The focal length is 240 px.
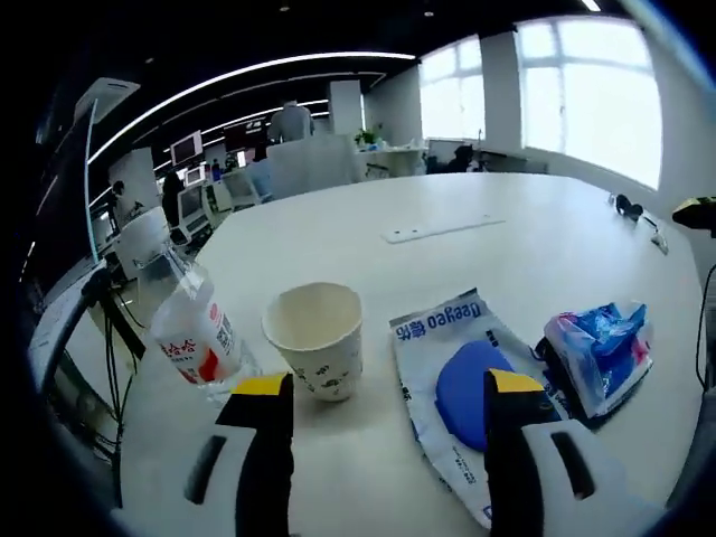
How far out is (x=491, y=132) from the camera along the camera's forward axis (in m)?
2.419

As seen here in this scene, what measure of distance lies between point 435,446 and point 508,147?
10.220 feet

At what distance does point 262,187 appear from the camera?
197.3 cm

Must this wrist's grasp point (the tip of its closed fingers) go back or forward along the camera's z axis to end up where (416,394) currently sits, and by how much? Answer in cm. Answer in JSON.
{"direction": "forward", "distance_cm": 4.5}

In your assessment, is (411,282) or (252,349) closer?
(252,349)

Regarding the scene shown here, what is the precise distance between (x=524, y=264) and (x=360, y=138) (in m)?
3.394

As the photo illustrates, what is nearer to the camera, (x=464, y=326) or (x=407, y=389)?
(x=407, y=389)

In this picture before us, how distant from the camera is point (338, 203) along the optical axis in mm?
676

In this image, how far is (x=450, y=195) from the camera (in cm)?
67.6

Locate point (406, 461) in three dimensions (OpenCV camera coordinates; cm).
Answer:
(1.9, 13.2, 12.9)

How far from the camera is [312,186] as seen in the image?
1.097 metres

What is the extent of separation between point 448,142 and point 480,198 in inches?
92.57

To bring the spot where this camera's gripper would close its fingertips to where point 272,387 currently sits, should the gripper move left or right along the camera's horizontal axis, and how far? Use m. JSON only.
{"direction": "left", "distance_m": 0.044}

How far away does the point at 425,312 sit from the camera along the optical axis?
0.233m

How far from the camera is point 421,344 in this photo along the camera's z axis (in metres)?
0.213

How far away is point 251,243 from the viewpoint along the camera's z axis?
1.600ft

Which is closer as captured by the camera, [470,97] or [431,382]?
[431,382]

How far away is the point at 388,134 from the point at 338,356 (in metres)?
5.871

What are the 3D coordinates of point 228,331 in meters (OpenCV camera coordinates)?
(-0.105, 0.039, 0.137)

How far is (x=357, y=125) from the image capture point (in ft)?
15.413

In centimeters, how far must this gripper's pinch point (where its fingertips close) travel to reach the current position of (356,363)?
4.3

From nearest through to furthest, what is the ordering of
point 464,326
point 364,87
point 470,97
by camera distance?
1. point 464,326
2. point 470,97
3. point 364,87

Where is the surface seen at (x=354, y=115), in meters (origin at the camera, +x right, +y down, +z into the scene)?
(-0.605, -3.685, 4.563)

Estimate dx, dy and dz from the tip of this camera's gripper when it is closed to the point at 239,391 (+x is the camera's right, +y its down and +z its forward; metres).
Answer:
(-0.059, 0.000, -0.043)

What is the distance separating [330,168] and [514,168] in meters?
1.989

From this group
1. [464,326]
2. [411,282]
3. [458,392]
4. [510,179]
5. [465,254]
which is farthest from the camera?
[510,179]

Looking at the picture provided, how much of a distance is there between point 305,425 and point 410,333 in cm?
12.8
